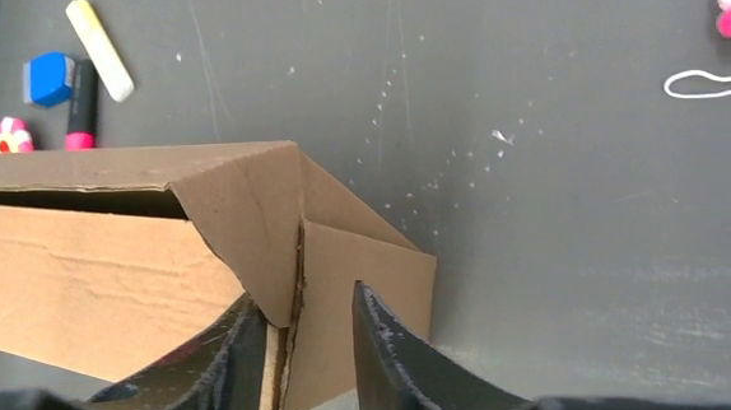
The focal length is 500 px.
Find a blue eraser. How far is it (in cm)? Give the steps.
Position in the image: (47, 73)
Endpoints: (49, 52), (49, 106)
Size in pixels = 106 − 52 = 54 px
Actual size ≈ 4.9 cm
Distance from the camera = focal length × actual size ÷ size in pixels = 500 × 4.9 ÷ 54 = 45.4 cm
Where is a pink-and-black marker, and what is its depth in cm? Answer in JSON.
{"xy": [82, 133], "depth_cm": 44.1}
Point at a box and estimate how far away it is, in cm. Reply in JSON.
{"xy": [84, 261], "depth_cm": 18.3}
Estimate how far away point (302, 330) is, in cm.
15.5
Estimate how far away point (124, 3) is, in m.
0.459
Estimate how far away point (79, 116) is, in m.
0.443
